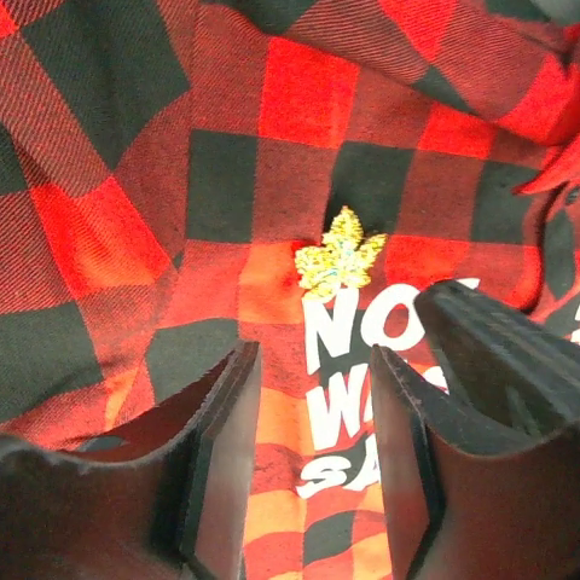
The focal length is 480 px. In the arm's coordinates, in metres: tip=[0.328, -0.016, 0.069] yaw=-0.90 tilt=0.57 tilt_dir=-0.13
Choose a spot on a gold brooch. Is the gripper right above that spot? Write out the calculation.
Gold brooch: at (336, 265)
Spot straight below the gripper: (261, 282)
Offset right in the picture ≈ 0.032 m
Offset up in the picture ≈ 0.002 m
Picture right, in the arm's axes = (cos(yaw), sin(yaw)) = (cos(-0.90), sin(-0.90)) = (0.622, -0.783)
Picture up, in the arm's axes = (-sin(yaw), cos(yaw)) = (0.783, 0.622)
Move = offset right × picture right + offset up × picture up = 0.032 × (0.622, -0.783) + 0.002 × (0.783, 0.622) = (0.021, -0.024) m
New position = tip + move = (0.328, -0.016) + (0.021, -0.024) = (0.349, -0.040) m
Length of the move = √(0.021² + (-0.024)²) = 0.032 m
Lined up (within 0.02 m)? 0.032 ≥ 0.02, so no
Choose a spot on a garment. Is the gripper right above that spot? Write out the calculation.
Garment: at (145, 154)
Spot straight below the gripper: (261, 282)
Offset right in the picture ≈ -0.036 m
Offset up in the picture ≈ 0.056 m
Picture right, in the arm's axes = (cos(yaw), sin(yaw)) = (cos(-0.90), sin(-0.90)) = (0.622, -0.783)
Picture up, in the arm's axes = (-sin(yaw), cos(yaw)) = (0.783, 0.622)
Move = offset right × picture right + offset up × picture up = -0.036 × (0.622, -0.783) + 0.056 × (0.783, 0.622) = (0.021, 0.063) m
New position = tip + move = (0.328, -0.016) + (0.021, 0.063) = (0.349, 0.047) m
Length of the move = √(0.021² + 0.063²) = 0.066 m
Lined up (within 0.02 m)? 0.066 ≥ 0.02, so no
